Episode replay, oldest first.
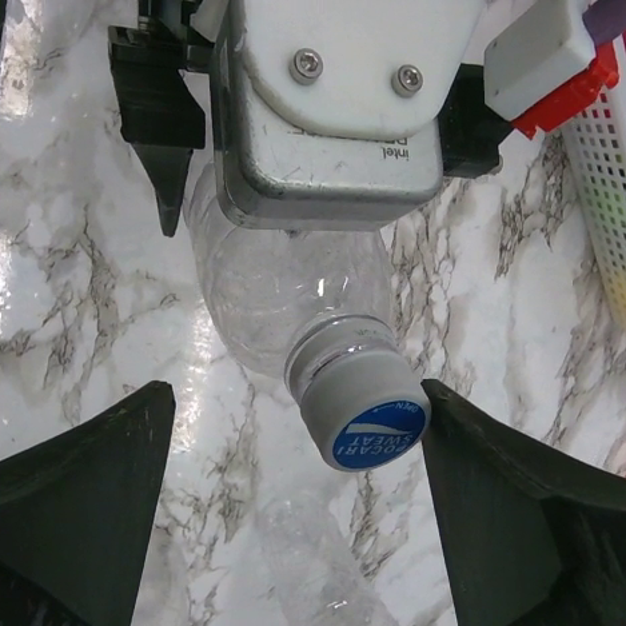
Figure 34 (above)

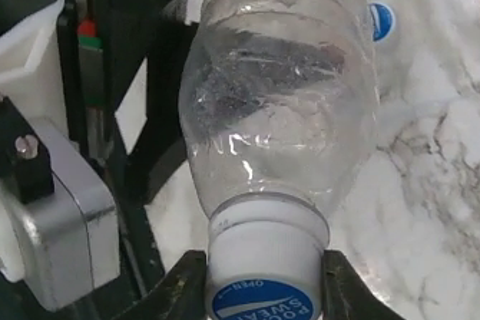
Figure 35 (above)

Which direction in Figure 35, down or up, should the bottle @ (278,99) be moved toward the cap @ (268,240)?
down

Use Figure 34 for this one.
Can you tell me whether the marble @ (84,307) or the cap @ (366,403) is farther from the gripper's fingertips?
marble

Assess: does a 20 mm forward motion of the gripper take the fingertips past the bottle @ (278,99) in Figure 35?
No.

